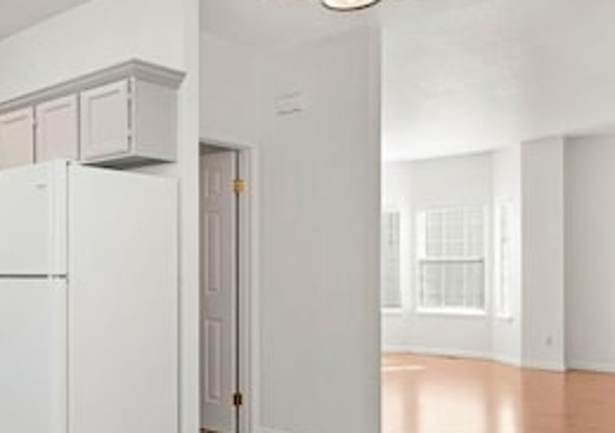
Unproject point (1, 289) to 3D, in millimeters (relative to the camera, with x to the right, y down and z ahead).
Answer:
(-1451, 341, 3146)

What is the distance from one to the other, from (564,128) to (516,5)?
4.47m

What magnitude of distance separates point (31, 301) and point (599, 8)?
381 centimetres

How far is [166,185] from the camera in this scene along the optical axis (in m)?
3.52

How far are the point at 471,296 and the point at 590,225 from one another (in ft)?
5.93

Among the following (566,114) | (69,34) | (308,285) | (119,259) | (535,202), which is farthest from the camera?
(535,202)

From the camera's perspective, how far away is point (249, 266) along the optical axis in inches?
201

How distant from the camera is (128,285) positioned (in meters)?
3.25

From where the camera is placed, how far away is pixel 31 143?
3.98m

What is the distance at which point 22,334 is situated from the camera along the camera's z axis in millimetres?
3031

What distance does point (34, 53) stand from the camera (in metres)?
4.35

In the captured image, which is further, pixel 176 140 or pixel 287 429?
pixel 287 429

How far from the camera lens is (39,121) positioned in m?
3.95

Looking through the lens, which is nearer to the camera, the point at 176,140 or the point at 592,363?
the point at 176,140

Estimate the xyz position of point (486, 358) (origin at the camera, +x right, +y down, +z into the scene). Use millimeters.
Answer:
(2346, 1989, 10402)

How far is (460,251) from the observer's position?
10.8 metres

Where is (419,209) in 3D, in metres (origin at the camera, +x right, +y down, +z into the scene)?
(1.54, -0.06, 11.15)

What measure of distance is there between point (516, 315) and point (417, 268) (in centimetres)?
173

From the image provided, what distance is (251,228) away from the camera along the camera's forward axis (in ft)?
16.9

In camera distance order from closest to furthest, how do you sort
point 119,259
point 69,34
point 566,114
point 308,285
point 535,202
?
1. point 119,259
2. point 69,34
3. point 308,285
4. point 566,114
5. point 535,202

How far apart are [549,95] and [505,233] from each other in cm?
335

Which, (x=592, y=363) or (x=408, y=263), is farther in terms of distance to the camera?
(x=408, y=263)

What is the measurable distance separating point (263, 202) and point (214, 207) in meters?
0.38
